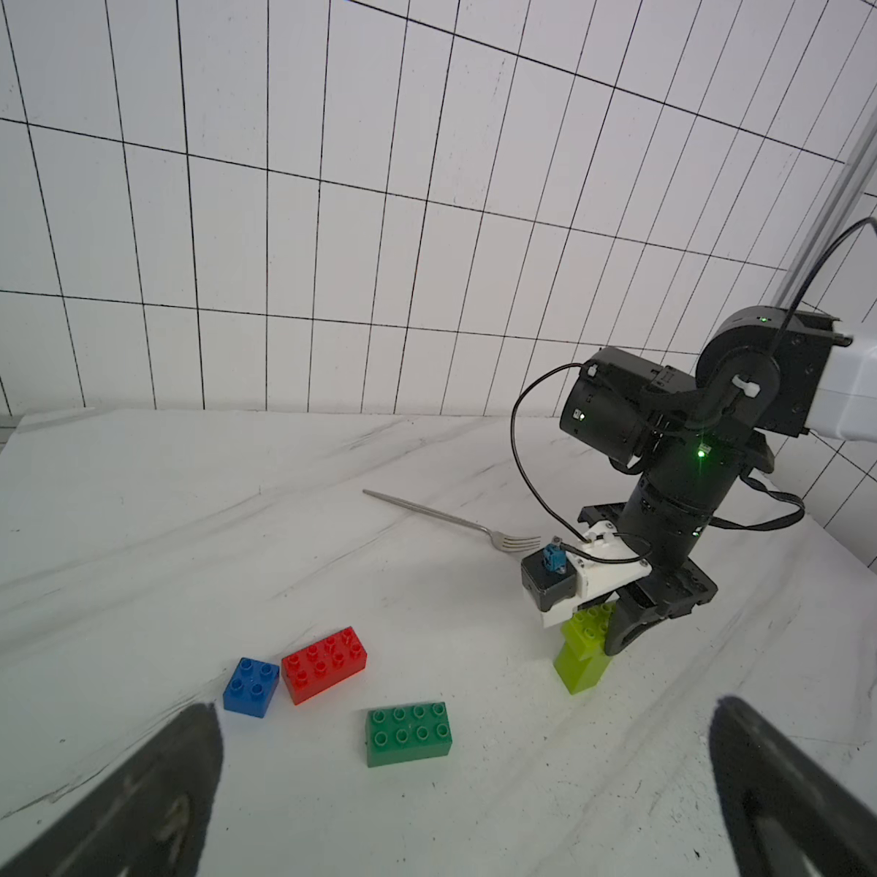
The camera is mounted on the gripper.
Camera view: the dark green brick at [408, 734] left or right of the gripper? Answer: It's left for the dark green brick at [408, 734].
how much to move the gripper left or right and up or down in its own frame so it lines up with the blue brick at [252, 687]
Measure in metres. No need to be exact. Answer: Move the gripper 0.15 m left and 0.23 m down.
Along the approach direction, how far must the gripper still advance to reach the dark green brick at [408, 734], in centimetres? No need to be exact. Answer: Something like 17 cm.
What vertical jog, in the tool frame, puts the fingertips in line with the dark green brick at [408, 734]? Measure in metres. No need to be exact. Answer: The gripper should go 0.26 m down.
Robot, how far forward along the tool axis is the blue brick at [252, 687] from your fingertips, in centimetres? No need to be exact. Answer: Roughly 19 cm.
